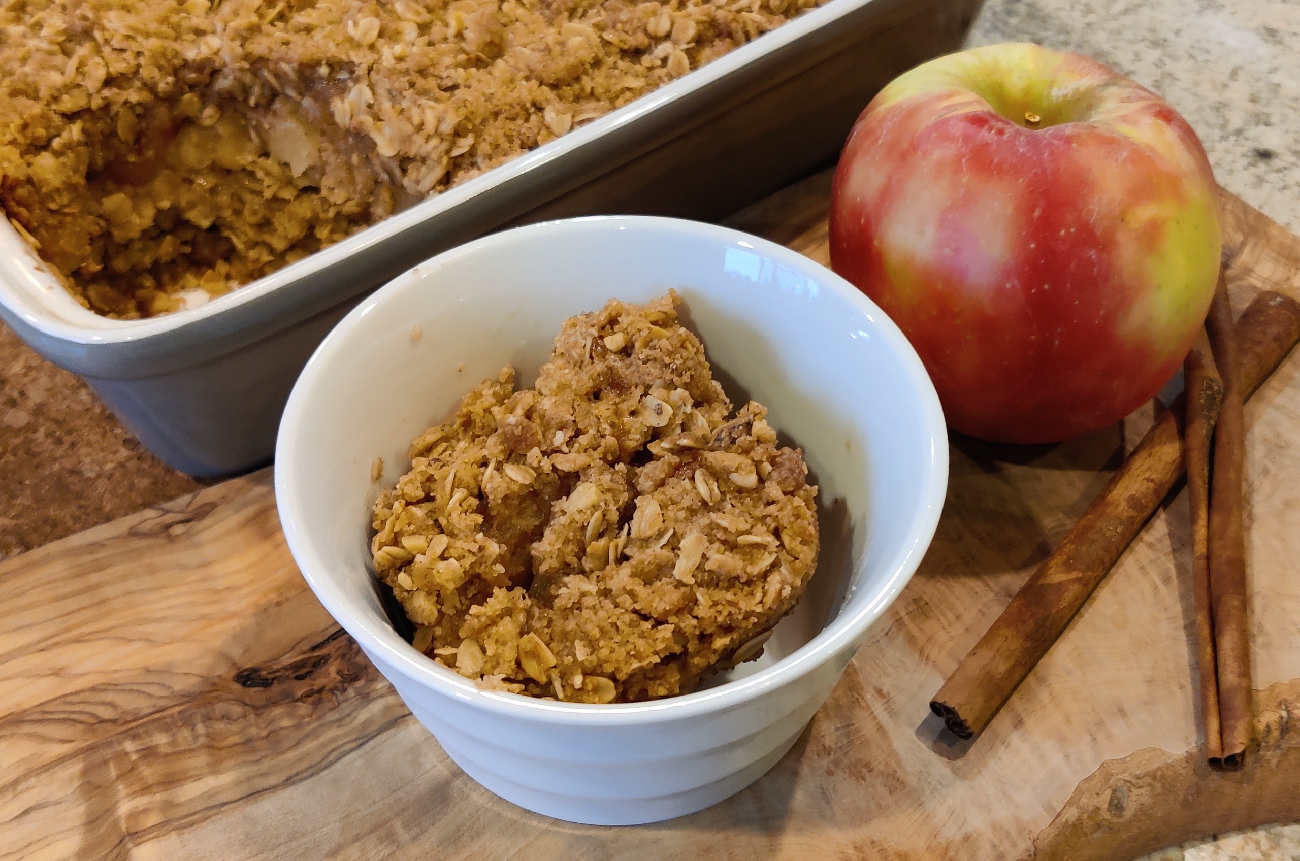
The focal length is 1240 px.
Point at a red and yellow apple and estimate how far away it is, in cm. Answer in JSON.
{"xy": [1030, 235], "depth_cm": 21.7}
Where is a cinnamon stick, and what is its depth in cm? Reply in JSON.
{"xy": [1229, 547], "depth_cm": 22.1}
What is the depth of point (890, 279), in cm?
23.5
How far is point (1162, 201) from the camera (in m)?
0.22
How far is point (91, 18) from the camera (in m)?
0.27
